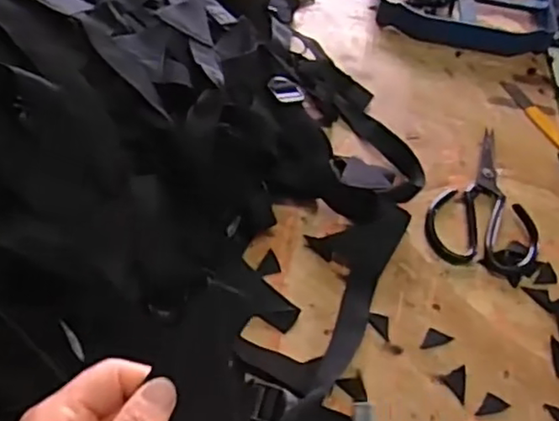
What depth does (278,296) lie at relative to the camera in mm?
531

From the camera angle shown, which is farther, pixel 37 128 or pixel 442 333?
pixel 442 333

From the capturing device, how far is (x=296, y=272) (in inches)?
21.82

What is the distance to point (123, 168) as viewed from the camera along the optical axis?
47.9 centimetres

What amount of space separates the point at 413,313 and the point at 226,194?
0.188 metres

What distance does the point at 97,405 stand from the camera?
291 mm

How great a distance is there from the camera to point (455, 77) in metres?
0.729

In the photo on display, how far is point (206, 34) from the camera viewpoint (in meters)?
0.561

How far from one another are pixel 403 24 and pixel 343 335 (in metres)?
0.427

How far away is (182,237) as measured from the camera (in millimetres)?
488

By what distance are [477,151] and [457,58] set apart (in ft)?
0.487

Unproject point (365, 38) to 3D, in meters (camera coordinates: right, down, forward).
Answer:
(0.102, -0.203, 0.758)

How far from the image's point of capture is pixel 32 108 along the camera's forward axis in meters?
0.435

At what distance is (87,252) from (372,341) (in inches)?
9.27

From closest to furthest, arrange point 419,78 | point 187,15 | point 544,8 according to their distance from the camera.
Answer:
point 187,15 < point 419,78 < point 544,8

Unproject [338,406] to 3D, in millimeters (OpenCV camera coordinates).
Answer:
(45, 148, 479)

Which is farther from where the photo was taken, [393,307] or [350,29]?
[350,29]

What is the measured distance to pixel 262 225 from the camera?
563 mm

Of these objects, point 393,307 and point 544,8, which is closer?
point 393,307

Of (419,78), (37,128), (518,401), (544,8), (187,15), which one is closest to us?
(37,128)

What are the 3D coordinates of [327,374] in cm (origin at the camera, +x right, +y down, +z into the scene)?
(3.8, 12.8, 49.3)

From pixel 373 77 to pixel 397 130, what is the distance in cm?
8.2

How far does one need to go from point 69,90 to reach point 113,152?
0.173 ft
